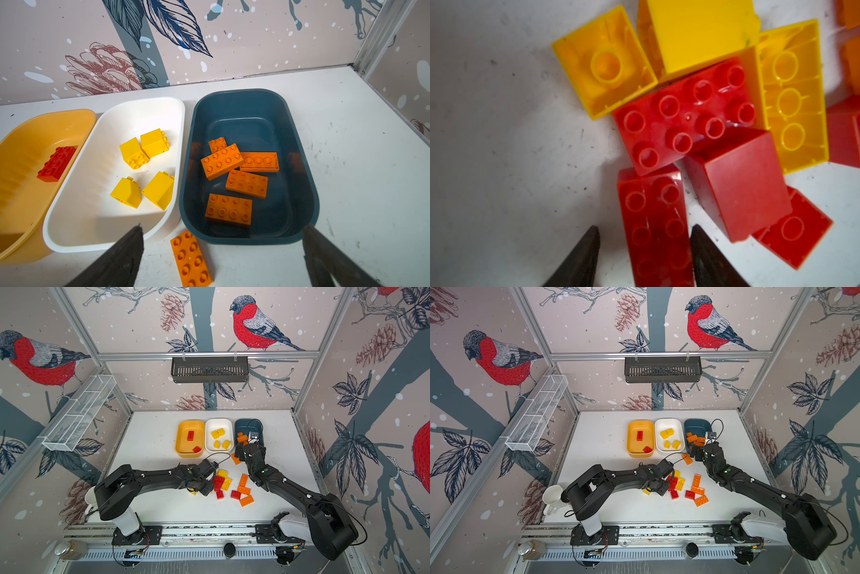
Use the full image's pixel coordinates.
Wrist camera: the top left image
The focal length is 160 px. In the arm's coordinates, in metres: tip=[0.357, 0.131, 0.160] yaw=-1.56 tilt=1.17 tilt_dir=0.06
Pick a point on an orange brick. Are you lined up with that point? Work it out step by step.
Orange brick: pixel (190, 258)
Where the gripper would land if it went straight down: (235, 263)
Gap right in the picture ≈ -0.053 m
Gap up in the picture ≈ 0.003 m
Picture right, in the arm's axes = (cos(yaw), sin(yaw)) = (cos(-1.56), sin(-1.56)) = (0.011, -1.000)
Picture up, in the arm's axes = (-sin(yaw), cos(yaw)) = (1.000, 0.011)
Move = gap right × picture right + gap up × picture up = -0.053 × (0.011, -1.000) + 0.003 × (1.000, 0.011) = (0.002, 0.053) m
New position = tip + move = (0.357, 0.131) + (0.002, 0.053) = (0.359, 0.184) m
Length of the move = √(0.002² + 0.053²) = 0.053 m
Lined up (within 0.02 m)? 0.053 ≥ 0.02, so no
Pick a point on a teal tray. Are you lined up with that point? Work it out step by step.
Teal tray: pixel (253, 104)
Where the gripper would land if it went straight down: (235, 263)
Gap right in the picture ≈ 0.048 m
Gap up in the picture ≈ 0.243 m
Picture right, in the arm's axes = (cos(yaw), sin(yaw)) = (cos(-1.56), sin(-1.56)) = (0.011, -1.000)
Picture up, in the arm's axes = (-sin(yaw), cos(yaw)) = (1.000, 0.011)
Move = gap right × picture right + gap up × picture up = 0.048 × (0.011, -1.000) + 0.243 × (1.000, 0.011) = (0.244, -0.045) m
New position = tip + move = (0.357, 0.131) + (0.244, -0.045) = (0.601, 0.086) m
Length of the move = √(0.244² + (-0.045)²) = 0.248 m
Lined up (within 0.02 m)? 0.248 ≥ 0.02, so no
